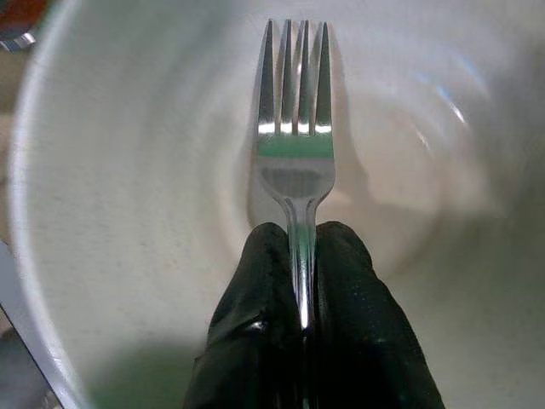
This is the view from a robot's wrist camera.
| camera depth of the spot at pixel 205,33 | 12 cm |
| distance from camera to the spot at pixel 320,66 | 12 cm |
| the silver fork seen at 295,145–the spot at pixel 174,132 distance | 4 cm |
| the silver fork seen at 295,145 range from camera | 12 cm |
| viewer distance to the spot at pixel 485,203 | 12 cm |
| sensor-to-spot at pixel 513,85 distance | 11 cm |
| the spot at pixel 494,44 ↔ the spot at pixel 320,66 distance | 6 cm |
